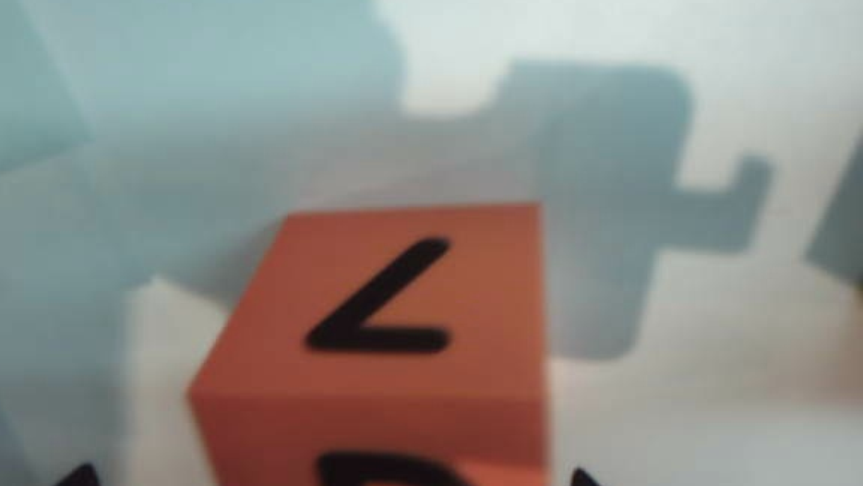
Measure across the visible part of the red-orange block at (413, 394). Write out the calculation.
True span: about 4.9 cm
Edges: (191, 400), (544, 391)
Apparent span = sqrt((544 - 191)^2 + (400 - 391)^2) = 353 px
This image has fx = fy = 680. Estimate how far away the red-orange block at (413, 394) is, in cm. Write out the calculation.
Distance = focal length * true span / apparent span = 680 * 4.9 / 353 = 9.4 cm
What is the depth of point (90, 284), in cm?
15.5
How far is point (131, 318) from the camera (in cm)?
15.9
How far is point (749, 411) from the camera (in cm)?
14.7
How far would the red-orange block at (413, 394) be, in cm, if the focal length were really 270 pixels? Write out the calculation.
Distance = focal length * true span / apparent span = 270 * 4.9 / 353 = 3.7 cm
